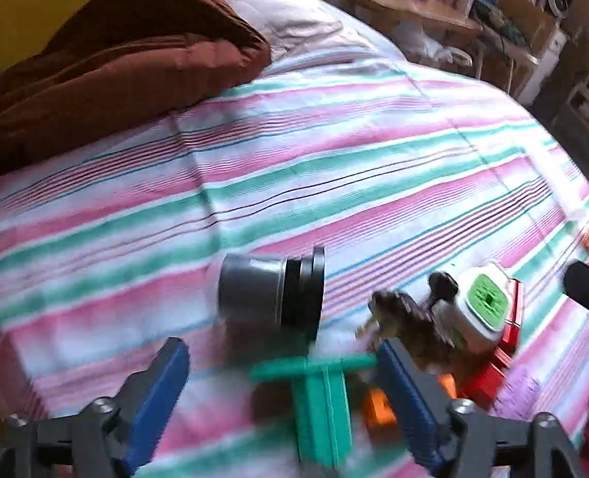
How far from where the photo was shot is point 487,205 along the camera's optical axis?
29.9cm

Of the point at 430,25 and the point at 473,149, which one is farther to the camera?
the point at 430,25

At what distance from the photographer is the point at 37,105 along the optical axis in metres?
0.212

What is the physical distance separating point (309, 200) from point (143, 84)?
190mm

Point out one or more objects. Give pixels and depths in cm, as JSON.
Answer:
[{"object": "brown quilt", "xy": [93, 66], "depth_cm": 24.5}]

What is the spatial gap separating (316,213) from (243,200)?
59 millimetres

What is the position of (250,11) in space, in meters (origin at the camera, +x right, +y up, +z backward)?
(-0.073, 0.402, -0.451)

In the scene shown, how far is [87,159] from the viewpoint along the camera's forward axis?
0.820 feet

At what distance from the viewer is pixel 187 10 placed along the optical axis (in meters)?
0.288

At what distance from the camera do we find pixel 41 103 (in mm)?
213

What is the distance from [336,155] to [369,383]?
20.4 cm

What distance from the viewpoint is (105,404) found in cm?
6.6

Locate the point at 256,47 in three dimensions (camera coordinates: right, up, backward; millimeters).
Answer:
(-37, 196, -280)

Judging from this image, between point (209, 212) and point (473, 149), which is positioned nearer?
point (209, 212)

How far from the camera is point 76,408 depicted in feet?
0.469

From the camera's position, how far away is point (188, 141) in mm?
277

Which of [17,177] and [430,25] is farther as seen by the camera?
[430,25]

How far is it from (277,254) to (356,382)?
106 mm
